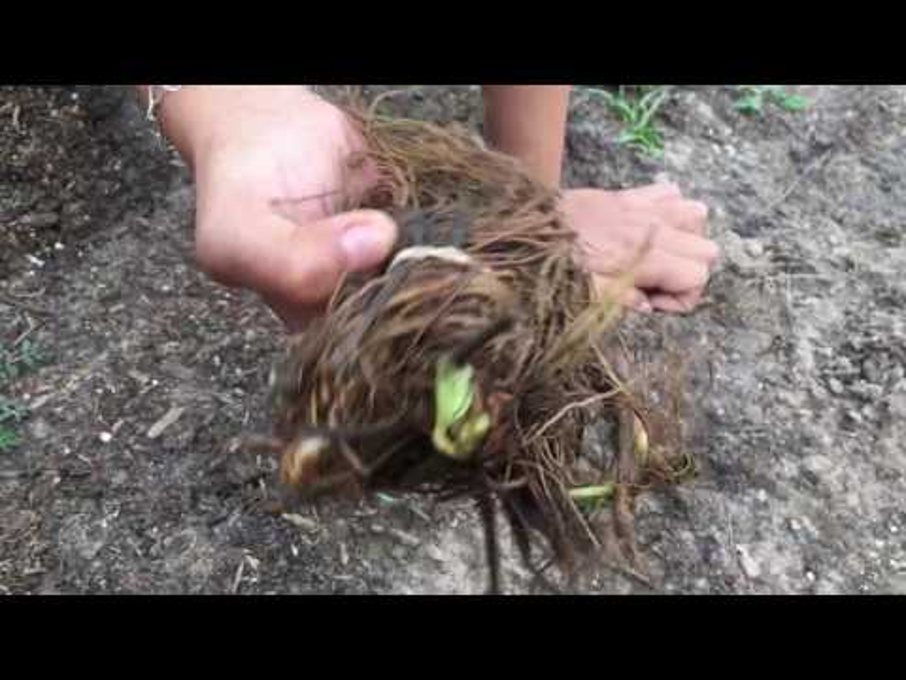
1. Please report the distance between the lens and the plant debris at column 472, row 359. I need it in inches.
26.7 in
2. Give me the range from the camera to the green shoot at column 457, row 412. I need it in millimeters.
673 mm
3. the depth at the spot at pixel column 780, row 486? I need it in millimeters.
935 mm
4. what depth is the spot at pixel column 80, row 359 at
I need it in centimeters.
97.5 cm
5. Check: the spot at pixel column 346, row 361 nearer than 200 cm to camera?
Yes
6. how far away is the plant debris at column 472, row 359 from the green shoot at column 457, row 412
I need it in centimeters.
2.4 cm
